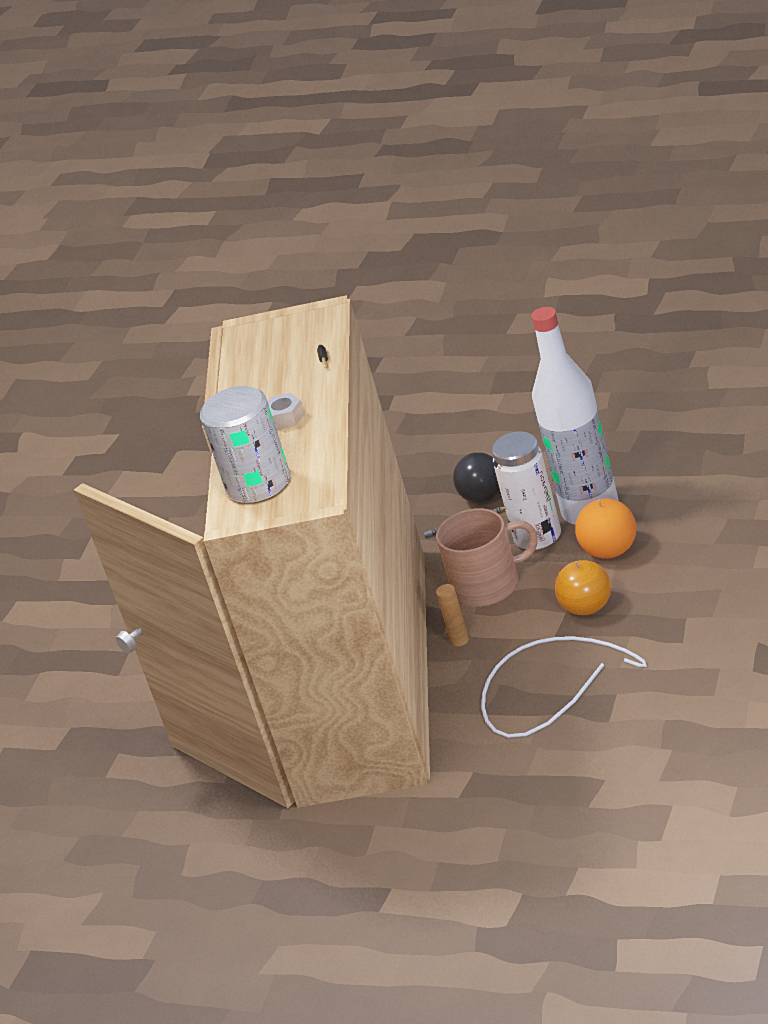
Query: Which has more distance from the camera: the nut located at (286, 410) or the surface at (634, 89)?
Result: the surface at (634, 89)
Query: Which has more distance from the camera: the bottle located at (569, 423) or the can located at (245, 444)?
Result: the bottle
Query: Which has more distance from the camera: the surface at (751, 311) or the surface at (339, 591)?
Result: the surface at (751, 311)
Query: Which has more distance from the camera: the surface at (286, 691) or the surface at (210, 113)?
Result: the surface at (210, 113)
Query: Let me know the depth of the surface at (171, 869). [metres]
Result: about 2.99m
Query: Checking: how far is the surface at (155, 581) from my camera right now (metres)?
Result: about 2.92m
